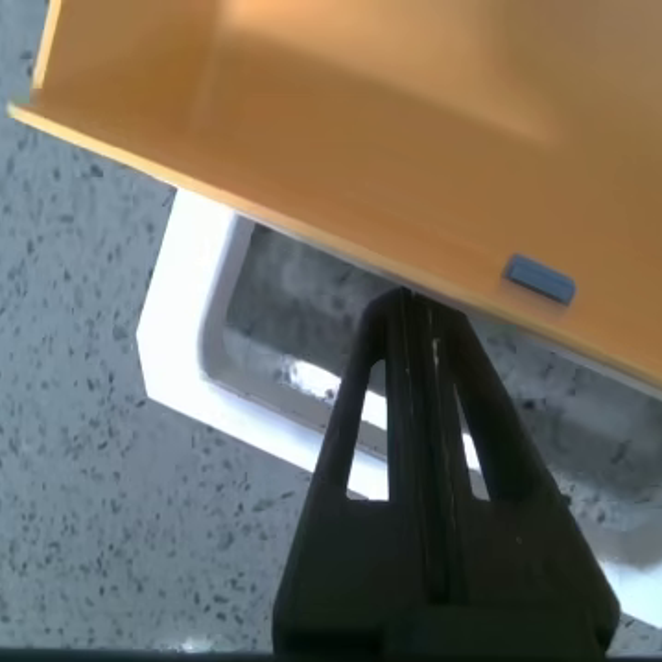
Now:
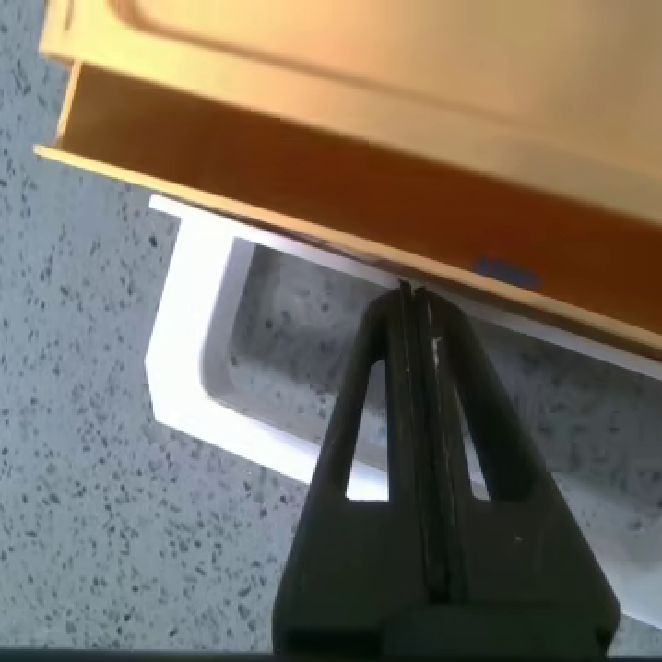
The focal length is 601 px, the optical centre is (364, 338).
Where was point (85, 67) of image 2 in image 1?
moved
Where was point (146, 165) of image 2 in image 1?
moved
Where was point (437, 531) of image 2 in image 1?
on the gripper
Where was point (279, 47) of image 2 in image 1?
out of view
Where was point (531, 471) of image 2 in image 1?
on the gripper
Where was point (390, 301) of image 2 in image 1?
on the gripper
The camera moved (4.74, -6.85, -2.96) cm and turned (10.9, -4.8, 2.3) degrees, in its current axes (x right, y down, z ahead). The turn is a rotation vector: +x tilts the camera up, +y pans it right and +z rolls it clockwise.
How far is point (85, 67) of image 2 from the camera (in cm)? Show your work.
Same point in image 1: it moved, so can't triangulate
Estimated depth ≈ 11.7 cm
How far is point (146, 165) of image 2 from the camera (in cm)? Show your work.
Same point in image 1: it moved, so can't triangulate
Estimated depth ≈ 12.7 cm
